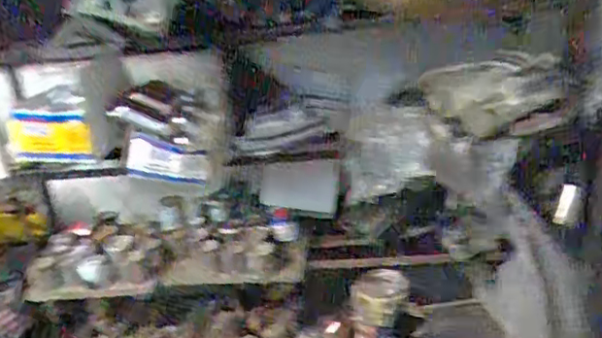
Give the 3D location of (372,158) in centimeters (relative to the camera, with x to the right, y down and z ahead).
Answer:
(17.6, -2.5, 151.6)

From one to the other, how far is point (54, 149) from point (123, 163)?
0.634 feet

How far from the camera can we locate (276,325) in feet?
6.003

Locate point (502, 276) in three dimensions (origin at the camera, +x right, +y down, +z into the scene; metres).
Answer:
(0.509, 0.271, 1.556)

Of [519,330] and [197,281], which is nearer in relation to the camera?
[519,330]

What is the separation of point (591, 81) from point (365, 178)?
0.583 m

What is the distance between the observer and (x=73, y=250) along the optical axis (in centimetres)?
168.9

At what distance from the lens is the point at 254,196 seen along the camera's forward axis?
1.805 m

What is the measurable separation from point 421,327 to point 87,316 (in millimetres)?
982

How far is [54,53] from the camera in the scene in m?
1.544

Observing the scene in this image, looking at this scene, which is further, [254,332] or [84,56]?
[254,332]

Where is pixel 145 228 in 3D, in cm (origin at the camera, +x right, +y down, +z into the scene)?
(-45.9, 17.6, 181.6)

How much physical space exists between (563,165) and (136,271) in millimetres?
1126

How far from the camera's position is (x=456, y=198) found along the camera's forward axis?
1550 mm

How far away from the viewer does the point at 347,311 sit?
175.8cm

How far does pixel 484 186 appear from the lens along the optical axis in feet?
4.925

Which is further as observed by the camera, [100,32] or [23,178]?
[23,178]

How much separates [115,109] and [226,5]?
0.482 metres

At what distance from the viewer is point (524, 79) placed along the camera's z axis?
1.484 m

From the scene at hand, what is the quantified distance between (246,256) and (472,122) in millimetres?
694

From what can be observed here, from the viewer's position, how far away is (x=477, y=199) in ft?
5.027
